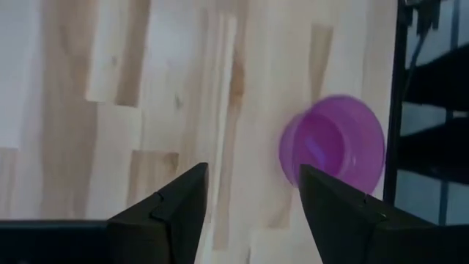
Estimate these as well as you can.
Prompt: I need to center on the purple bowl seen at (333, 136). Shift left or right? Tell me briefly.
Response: Should be right.

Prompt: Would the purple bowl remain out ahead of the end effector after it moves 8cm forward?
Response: Yes

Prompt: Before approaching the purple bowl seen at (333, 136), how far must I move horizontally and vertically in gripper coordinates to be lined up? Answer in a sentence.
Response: Go 10.8cm to the right and 4.7cm down.

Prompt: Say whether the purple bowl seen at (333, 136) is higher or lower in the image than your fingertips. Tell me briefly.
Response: In the image, the purple bowl seen at (333, 136) appears higher than the fingertips.

